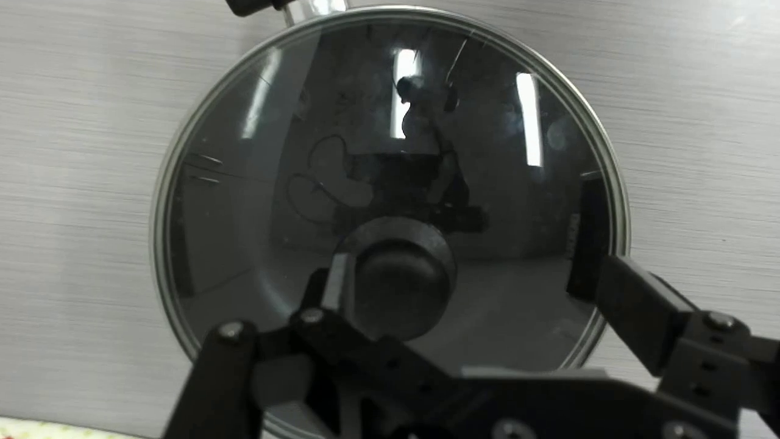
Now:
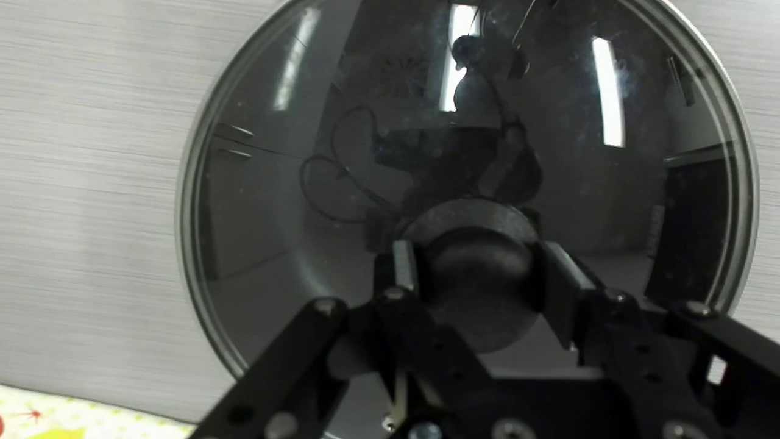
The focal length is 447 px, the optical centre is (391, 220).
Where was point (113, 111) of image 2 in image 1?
[86, 153]
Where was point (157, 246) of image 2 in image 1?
[127, 274]
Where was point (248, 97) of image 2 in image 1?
[207, 146]
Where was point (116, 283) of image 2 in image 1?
[88, 310]
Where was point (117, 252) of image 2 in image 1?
[90, 281]
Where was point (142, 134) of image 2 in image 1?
[113, 173]
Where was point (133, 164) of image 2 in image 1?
[104, 200]
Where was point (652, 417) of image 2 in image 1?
on the gripper
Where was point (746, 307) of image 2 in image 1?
hidden
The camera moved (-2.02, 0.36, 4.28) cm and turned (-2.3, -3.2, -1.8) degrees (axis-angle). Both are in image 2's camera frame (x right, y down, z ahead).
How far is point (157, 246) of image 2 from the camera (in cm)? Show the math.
Same point in image 1: (127, 274)
Lens distortion: small
With the camera's turn undone = (127, 274) rotated by (2.3, 3.2, 1.8) degrees = (159, 247)
Shift in x = 159 - 157 = 2 px, too small to triangulate
Depth by eye ≈ 33.1 cm
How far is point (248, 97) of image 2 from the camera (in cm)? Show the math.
Same point in image 1: (207, 146)
Lens distortion: small
With the camera's turn undone = (207, 146) rotated by (2.3, 3.2, 1.8) degrees = (237, 124)
Shift in y = 124 - 97 = 27 px
Pixels from centre = 124 - 220 = -96 px
Depth = (focal length × move down - pixels from centre × move ahead) / shift = (447 × 0.36 - (-96) × 4.28) / 27 = (160.92 - (-410.88)) / 27 = 571.8 / 27 = 21.2 cm
